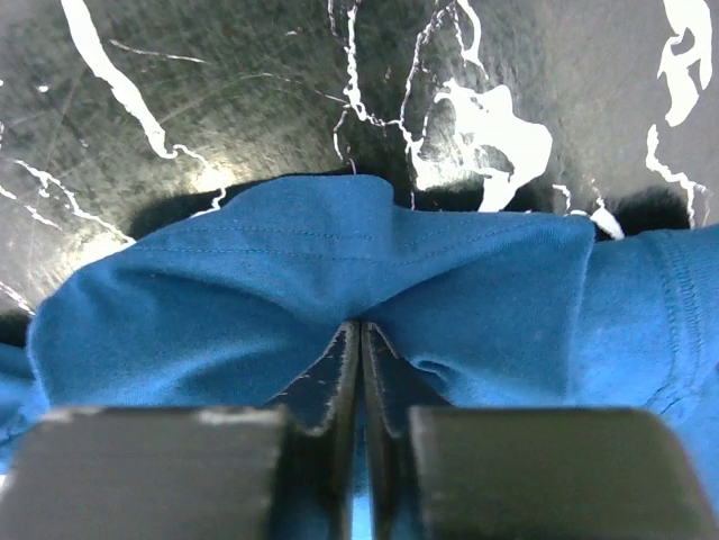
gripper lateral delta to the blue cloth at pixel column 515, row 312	right 0.05 meters
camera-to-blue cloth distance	0.13 meters
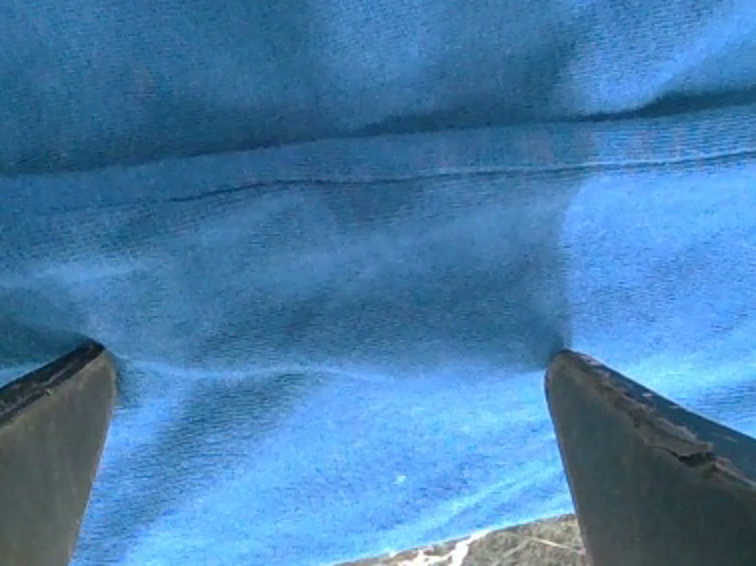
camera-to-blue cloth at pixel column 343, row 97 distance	0.12 meters
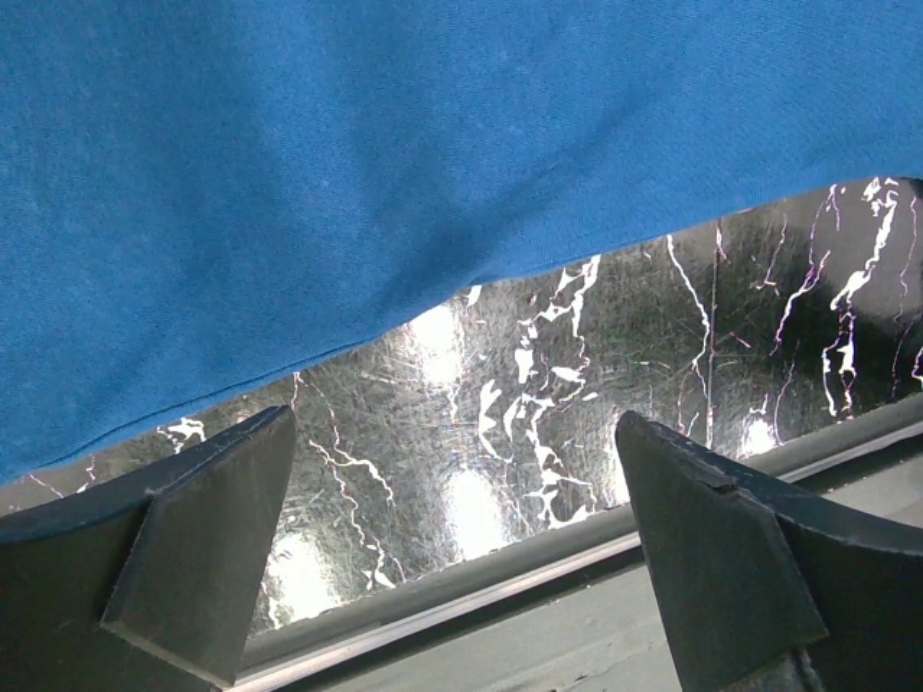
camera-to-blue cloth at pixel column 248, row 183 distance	0.16 meters
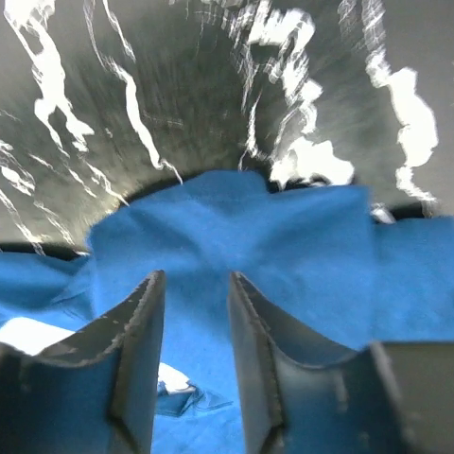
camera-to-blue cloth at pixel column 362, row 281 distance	0.20 meters
